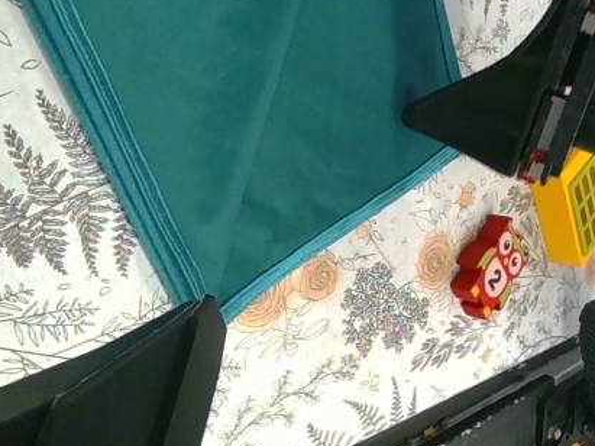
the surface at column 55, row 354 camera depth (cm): 27.4
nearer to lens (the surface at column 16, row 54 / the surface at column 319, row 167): surface at column 16, row 54
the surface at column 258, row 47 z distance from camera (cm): 30.9
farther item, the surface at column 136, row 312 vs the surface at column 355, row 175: surface at column 355, row 175
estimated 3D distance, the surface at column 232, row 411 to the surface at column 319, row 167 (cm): 13.7
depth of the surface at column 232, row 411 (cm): 33.3
